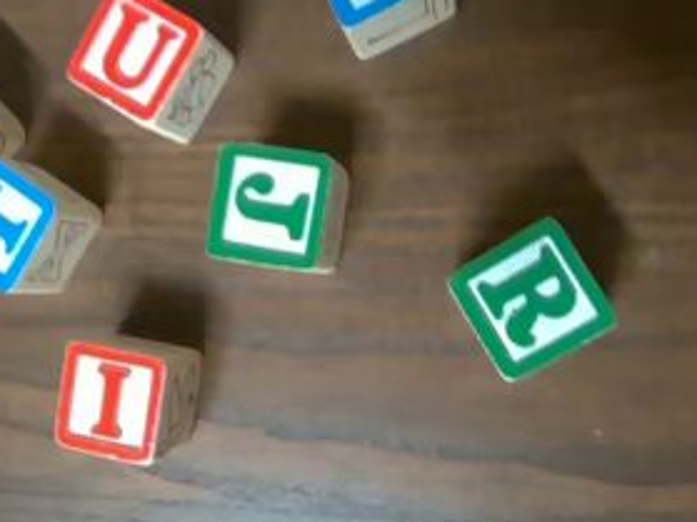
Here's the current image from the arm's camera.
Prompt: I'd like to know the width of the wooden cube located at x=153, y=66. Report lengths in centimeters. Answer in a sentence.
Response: The wooden cube located at x=153, y=66 has a width of 3.8 cm.

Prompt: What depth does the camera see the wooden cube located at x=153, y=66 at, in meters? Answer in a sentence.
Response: Relative to the camera, the wooden cube located at x=153, y=66 sits at a depth of 0.214 m.

